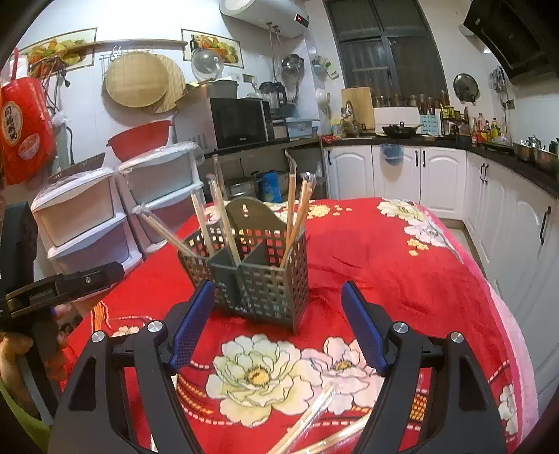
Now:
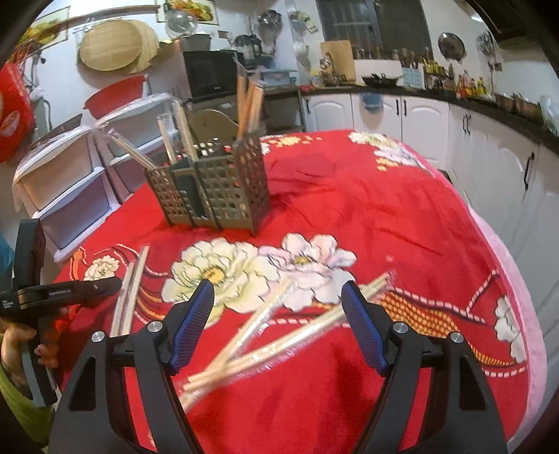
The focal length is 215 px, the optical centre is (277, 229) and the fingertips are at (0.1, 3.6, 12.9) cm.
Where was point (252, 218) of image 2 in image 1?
[294, 319]
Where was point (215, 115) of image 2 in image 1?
[257, 205]
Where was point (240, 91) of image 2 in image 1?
[290, 189]
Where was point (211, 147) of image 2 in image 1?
[251, 237]
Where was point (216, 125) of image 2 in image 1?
[257, 216]
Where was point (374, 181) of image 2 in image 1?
[406, 272]
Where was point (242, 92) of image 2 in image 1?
[292, 191]
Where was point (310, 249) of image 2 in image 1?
[349, 353]
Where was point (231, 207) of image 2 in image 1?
[273, 307]
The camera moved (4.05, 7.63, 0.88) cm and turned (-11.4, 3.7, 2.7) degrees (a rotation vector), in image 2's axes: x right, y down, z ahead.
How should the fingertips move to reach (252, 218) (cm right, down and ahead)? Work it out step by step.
Match in image 1: (294, 319)
Lens distortion: too large to triangulate
Depth: about 26.8 cm
Right of the camera = (x - centre x) * depth / focal length = (252 - 277) * 26.8 / 215 = -3.1 cm
Down from the camera = (y - centre y) * depth / focal length = (218 - 229) * 26.8 / 215 = -1.4 cm
Offset = (right, down, depth) - fingertips = (-3.1, -1.4, 26.8) - (0.1, 3.6, 12.9) = (-3.2, -5.0, 13.9) cm
Between the fingers? no
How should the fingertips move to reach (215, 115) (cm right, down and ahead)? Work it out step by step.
Match in image 1: (257, 205)
Lens distortion: too large to triangulate
Depth: about 26.7 cm
Right of the camera: about -8.9 cm
Down from the camera: about -16.4 cm
Offset = (right, down, depth) - fingertips = (-8.9, -16.4, 26.7) - (0.1, 3.6, 12.9) = (-9.0, -20.0, 13.8) cm
Between the fingers? no
